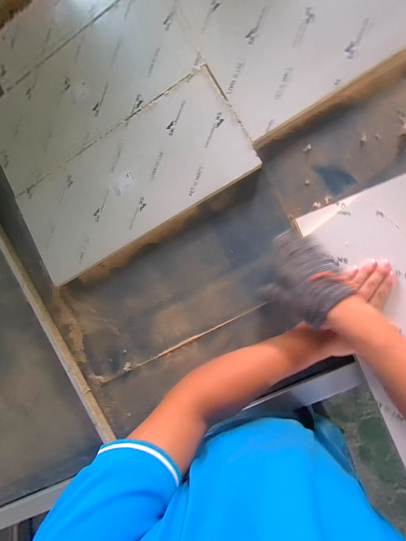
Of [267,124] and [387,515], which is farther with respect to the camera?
[387,515]

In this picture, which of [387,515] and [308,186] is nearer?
[308,186]

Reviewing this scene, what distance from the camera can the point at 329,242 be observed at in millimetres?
389

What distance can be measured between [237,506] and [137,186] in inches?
20.34

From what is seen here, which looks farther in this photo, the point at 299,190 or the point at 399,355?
the point at 299,190

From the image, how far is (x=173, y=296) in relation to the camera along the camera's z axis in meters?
0.475

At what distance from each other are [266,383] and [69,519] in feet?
0.892

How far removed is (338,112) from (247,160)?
19.6cm

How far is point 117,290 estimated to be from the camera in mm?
499

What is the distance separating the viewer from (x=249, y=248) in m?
0.452

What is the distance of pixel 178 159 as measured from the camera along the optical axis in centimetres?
46.2

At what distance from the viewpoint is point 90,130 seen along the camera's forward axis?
50.0cm

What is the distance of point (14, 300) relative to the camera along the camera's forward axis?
2.266 feet

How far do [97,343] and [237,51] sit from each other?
0.722 metres

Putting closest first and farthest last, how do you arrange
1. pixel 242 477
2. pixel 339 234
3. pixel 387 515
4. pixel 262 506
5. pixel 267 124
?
pixel 262 506, pixel 242 477, pixel 339 234, pixel 267 124, pixel 387 515

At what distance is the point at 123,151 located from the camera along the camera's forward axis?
18.84 inches

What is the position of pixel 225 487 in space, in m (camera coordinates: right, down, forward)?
(0.022, 0.213, 0.208)

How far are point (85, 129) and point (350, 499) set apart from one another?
785 mm

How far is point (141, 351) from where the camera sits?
492 mm

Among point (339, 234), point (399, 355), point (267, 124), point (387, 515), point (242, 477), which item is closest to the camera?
point (242, 477)

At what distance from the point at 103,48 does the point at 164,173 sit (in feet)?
1.116

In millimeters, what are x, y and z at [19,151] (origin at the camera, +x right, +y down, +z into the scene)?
(-450, -292, 521)

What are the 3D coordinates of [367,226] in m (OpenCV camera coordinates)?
(0.289, -0.078, 0.374)
